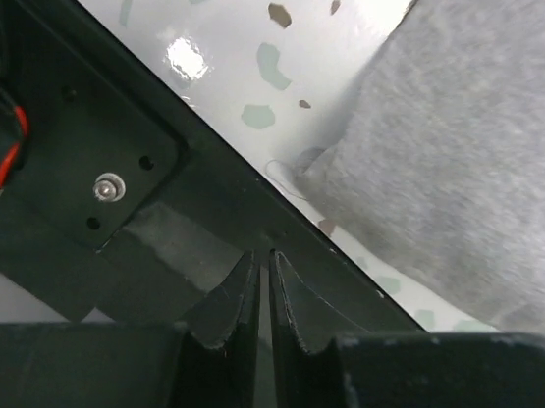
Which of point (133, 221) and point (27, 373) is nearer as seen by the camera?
point (27, 373)

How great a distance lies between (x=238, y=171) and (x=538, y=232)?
143mm

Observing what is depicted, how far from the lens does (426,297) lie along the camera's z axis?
19.7 centimetres

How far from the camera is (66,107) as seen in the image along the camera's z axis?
0.510 ft

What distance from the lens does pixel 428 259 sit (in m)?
0.188

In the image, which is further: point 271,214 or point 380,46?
point 271,214

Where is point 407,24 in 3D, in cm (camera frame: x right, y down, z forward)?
(5.2, -6.9, 15.0)

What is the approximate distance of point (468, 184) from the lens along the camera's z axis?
173mm

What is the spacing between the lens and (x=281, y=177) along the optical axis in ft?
0.573

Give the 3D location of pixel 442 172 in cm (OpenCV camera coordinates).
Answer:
(7.5, -1.4, 17.1)

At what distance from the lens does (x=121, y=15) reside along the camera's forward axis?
0.497ft

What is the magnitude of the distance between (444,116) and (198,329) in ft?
0.452

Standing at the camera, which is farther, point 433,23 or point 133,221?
point 133,221

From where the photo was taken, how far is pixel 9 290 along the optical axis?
0.641 ft

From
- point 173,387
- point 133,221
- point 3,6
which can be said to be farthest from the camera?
point 133,221

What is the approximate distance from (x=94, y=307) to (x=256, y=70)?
0.471 ft

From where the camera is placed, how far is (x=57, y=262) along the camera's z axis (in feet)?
0.616

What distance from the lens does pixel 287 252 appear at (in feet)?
0.610

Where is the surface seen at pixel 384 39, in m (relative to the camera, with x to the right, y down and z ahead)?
(0.044, -0.064, 0.152)

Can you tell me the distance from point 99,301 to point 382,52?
0.177m

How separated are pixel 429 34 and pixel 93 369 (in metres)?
0.163

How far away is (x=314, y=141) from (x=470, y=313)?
0.124 metres

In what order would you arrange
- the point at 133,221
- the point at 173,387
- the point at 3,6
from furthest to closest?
1. the point at 133,221
2. the point at 3,6
3. the point at 173,387
